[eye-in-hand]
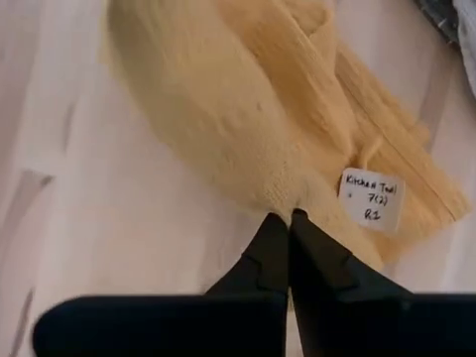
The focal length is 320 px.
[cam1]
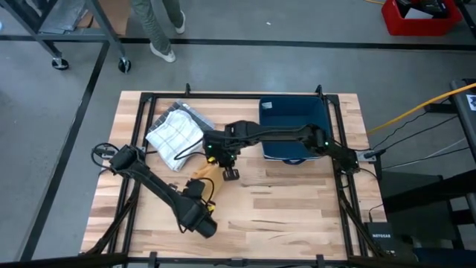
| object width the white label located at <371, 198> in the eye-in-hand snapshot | 0.044 meters. |
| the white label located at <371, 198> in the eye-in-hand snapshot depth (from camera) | 0.220 meters. |
